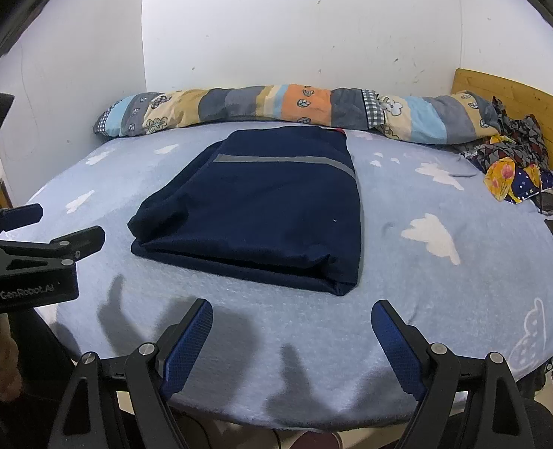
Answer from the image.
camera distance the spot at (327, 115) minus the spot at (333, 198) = 42.5 centimetres
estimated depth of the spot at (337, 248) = 21.7 centimetres
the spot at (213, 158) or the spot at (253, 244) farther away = the spot at (213, 158)
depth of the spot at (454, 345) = 15.5 centimetres
